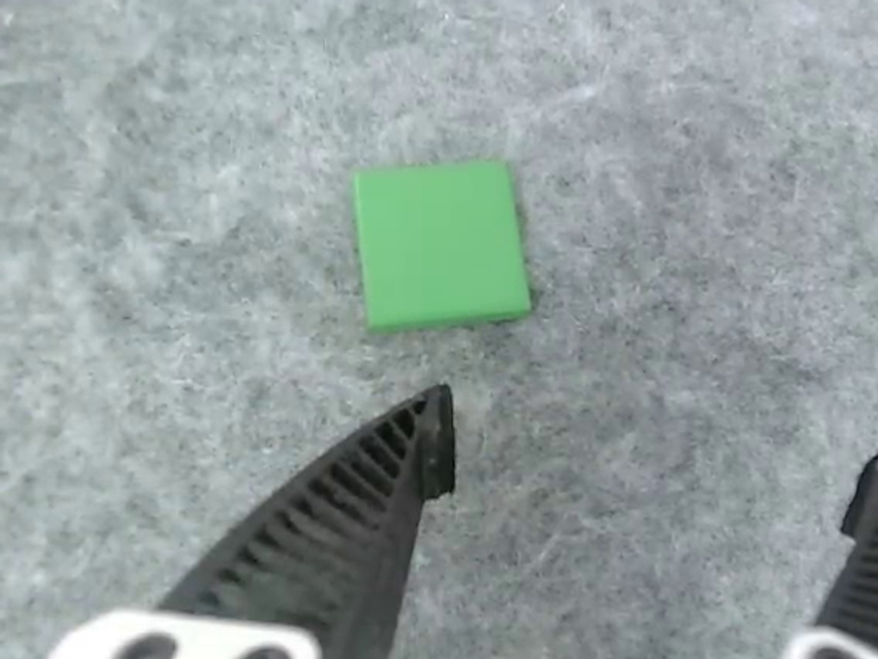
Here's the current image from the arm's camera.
width of the green square at (441, 245)?
Answer: Around 1.4 inches
How far away does the green square at (441, 245) sit from the point where this was shot?
Answer: Around 6.1 inches
